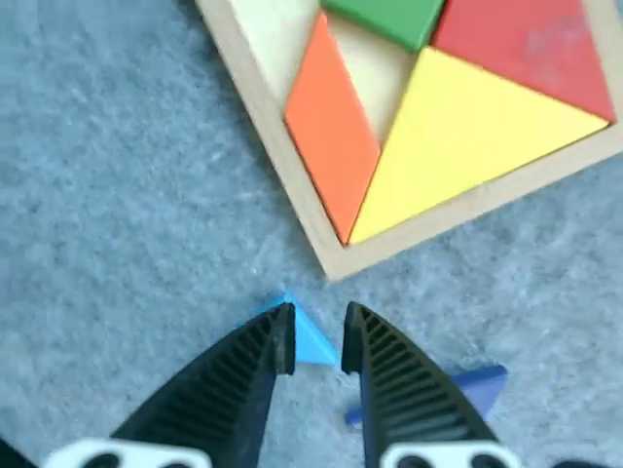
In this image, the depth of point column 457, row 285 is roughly 17 cm.
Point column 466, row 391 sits 17 cm from the camera.
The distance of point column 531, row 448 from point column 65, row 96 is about 22 cm.
